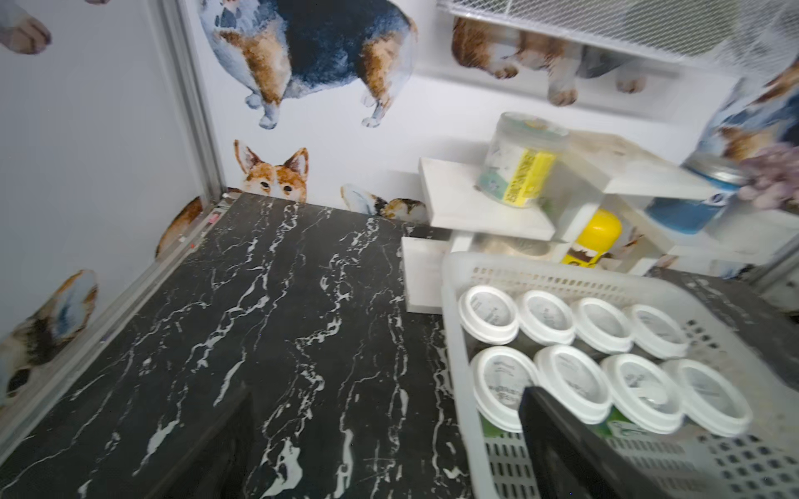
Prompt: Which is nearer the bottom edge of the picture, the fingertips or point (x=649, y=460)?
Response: point (x=649, y=460)

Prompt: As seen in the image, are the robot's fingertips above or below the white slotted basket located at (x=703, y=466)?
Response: above

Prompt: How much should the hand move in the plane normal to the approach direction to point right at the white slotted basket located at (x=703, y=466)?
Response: right by 34.6 cm and down by 25.7 cm

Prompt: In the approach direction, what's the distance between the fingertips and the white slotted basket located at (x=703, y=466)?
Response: 10.8 cm

